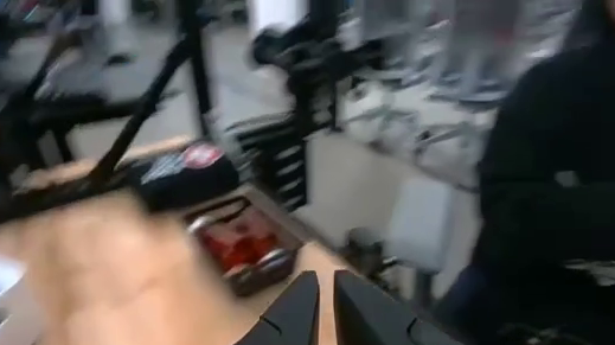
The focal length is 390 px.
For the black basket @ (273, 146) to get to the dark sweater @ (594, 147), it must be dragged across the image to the right.
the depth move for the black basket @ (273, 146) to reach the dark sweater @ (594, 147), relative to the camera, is closer
